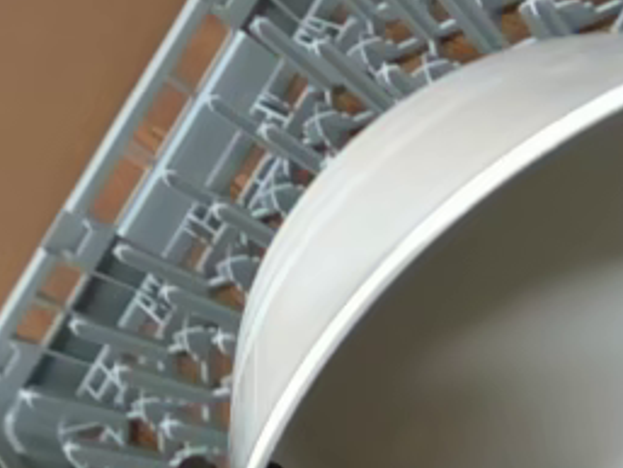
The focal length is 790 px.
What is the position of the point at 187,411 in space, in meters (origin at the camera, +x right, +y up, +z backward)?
(-0.077, -0.108, -0.481)

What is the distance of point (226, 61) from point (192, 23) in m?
0.037

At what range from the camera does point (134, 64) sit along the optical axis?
2.130ft

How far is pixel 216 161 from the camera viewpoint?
53.9 centimetres

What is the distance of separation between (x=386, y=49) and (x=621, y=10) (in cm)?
13.2

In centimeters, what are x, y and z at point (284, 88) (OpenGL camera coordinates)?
(-1.9, 10.0, -53.9)

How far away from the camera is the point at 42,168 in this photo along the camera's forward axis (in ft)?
2.065

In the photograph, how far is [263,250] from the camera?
19.67 inches

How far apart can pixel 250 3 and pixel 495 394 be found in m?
0.401

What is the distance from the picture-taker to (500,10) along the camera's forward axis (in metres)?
0.469

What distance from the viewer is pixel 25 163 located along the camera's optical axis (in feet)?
2.025

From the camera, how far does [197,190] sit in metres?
0.519

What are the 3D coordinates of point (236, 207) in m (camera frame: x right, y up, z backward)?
(-0.050, 0.017, -0.510)

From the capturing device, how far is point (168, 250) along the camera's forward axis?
0.538 m

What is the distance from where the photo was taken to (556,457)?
168 mm
